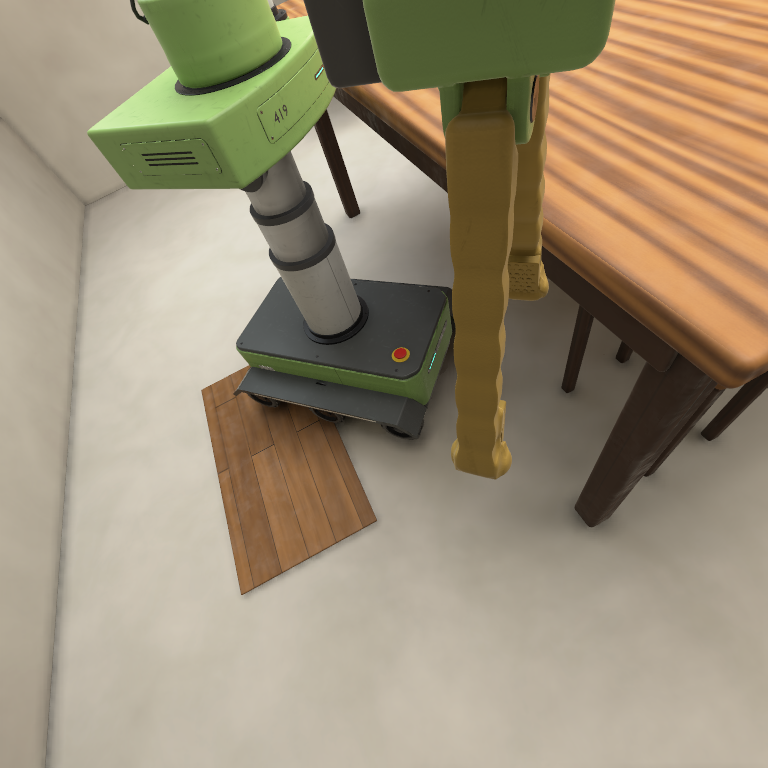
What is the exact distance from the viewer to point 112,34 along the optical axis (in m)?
2.18

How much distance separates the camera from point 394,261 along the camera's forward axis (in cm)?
161.1

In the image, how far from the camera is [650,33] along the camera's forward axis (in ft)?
2.03

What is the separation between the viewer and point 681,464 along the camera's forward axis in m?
0.96

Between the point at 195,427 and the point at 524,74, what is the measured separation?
1493 millimetres

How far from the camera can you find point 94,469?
140.1cm

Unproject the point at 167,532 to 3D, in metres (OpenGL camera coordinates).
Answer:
(-0.647, -0.444, -1.196)

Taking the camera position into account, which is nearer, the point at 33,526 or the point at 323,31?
the point at 323,31

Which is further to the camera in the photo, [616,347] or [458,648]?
[616,347]

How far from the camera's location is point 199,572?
3.624ft

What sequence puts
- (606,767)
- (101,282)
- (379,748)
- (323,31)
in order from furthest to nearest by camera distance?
(101,282), (379,748), (606,767), (323,31)

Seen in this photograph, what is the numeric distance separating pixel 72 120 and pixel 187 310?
1666 mm

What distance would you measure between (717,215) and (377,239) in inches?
56.74

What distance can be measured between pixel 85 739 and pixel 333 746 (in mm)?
622

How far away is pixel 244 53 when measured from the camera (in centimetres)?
58.5

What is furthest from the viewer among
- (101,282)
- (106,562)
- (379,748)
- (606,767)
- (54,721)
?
(101,282)

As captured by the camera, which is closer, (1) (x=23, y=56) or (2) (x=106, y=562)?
(2) (x=106, y=562)

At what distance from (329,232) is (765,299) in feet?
2.66

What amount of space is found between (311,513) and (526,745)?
672 mm

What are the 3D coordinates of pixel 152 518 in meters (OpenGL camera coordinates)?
(-0.714, -0.415, -1.235)

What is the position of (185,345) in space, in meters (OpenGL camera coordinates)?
(-0.815, 0.158, -1.645)

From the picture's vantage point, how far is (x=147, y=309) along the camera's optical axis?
72.88 inches

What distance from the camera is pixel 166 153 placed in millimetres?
609
